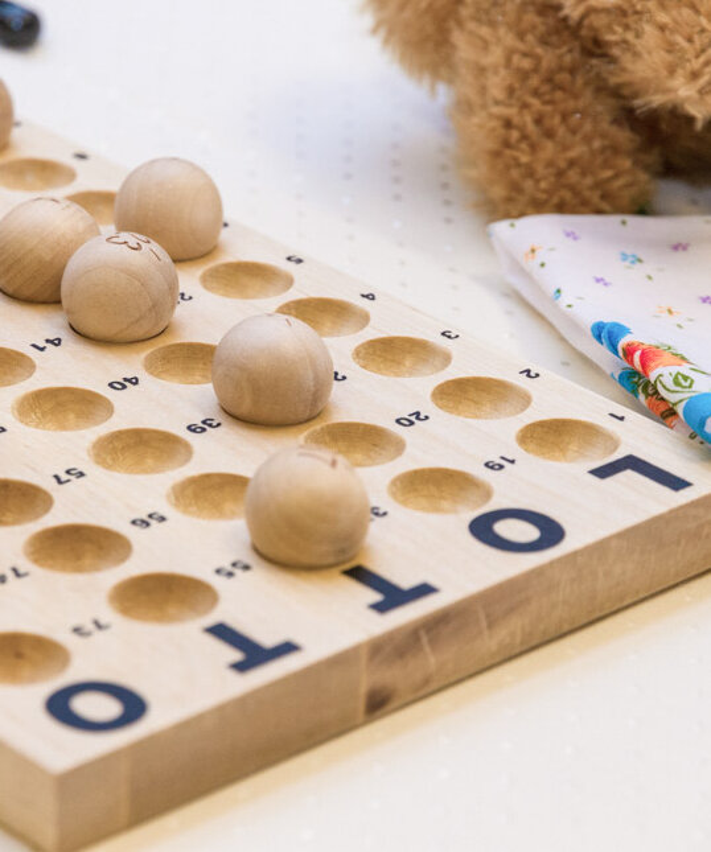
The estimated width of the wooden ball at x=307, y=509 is 0.025 m.
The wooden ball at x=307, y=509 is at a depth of 0.479 m.
